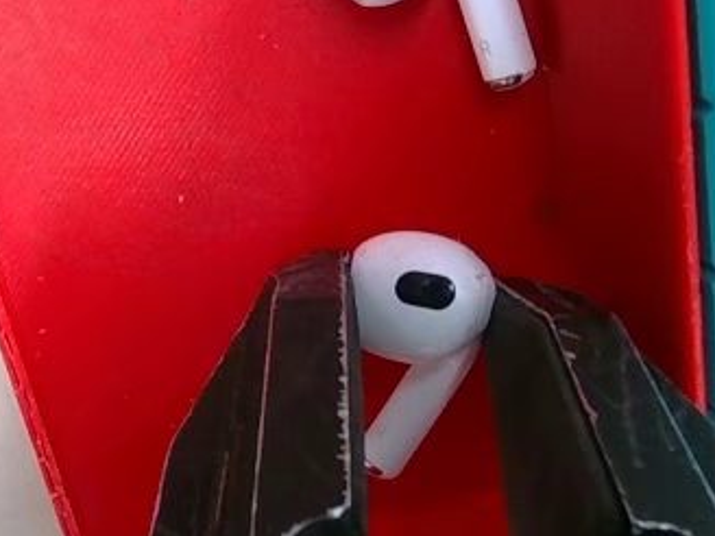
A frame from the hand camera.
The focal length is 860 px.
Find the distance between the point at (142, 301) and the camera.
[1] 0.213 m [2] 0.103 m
2
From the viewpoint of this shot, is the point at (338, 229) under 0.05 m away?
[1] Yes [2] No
2
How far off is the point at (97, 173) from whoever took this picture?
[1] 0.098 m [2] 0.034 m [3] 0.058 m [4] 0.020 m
1
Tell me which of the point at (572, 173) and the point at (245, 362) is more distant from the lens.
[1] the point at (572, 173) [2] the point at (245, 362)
1
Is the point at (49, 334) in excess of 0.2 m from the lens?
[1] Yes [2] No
2
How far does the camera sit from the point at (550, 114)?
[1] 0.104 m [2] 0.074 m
1
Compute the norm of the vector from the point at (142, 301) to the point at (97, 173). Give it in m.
0.016 m
